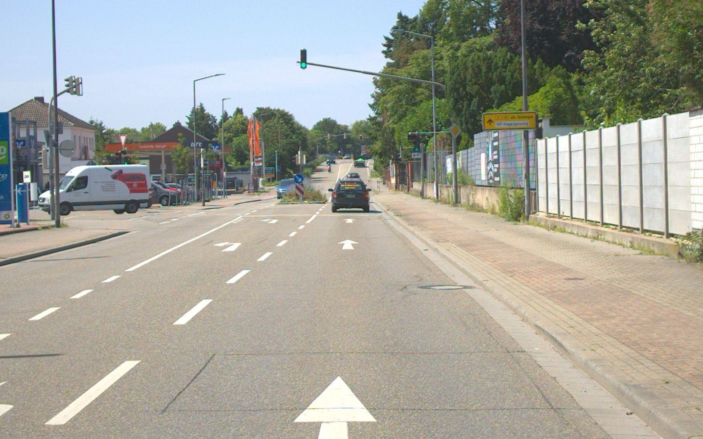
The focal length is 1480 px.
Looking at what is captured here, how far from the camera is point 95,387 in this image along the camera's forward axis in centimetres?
1064

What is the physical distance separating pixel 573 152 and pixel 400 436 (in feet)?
93.9

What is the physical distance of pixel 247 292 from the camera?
745 inches

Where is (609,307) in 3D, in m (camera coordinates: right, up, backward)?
(2.71, -0.93, -15.51)

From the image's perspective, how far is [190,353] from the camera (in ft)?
41.3

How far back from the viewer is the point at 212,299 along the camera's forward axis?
59.3ft

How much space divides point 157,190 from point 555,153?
41947mm

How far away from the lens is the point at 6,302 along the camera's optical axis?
19.2 meters

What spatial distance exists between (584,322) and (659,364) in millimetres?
3145

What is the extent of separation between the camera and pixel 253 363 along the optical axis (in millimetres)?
11980

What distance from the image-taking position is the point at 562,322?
14278 millimetres

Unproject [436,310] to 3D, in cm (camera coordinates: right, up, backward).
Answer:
(93, -100, -1624)

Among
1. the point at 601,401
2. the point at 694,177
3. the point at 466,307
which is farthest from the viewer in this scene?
the point at 694,177

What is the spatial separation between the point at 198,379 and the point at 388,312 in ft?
17.3

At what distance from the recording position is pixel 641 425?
9.11 meters

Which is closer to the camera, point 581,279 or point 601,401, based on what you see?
point 601,401

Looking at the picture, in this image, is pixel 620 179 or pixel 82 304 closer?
pixel 82 304

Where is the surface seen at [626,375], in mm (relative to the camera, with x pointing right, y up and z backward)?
(1959, -1106, -10493)

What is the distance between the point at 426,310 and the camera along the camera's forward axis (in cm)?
1625

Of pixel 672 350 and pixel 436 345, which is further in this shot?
pixel 436 345

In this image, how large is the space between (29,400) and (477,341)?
4.67 metres

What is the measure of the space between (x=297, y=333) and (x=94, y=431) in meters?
5.45

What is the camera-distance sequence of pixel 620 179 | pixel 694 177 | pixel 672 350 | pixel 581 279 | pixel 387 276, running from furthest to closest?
pixel 620 179, pixel 694 177, pixel 387 276, pixel 581 279, pixel 672 350
